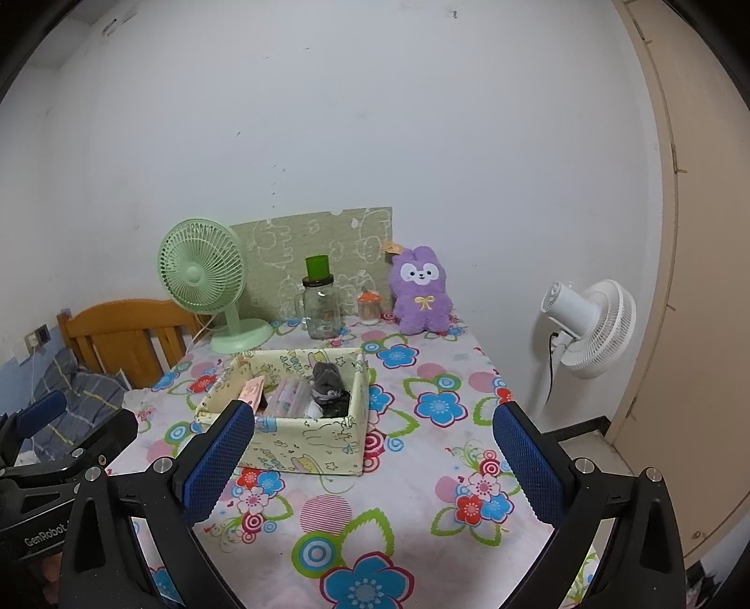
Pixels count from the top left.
The maximum extent of the jar is roughly 0.193 metres.
The estimated width of the purple bunny is 0.128 metres.
The span of the jar from edge to edge is 0.082 metres.
The purple bunny has a depth from the camera of 0.645 metres.
A straight line from the purple bunny at [421, 293] to the jar at [321, 309] would be 0.227 metres long.
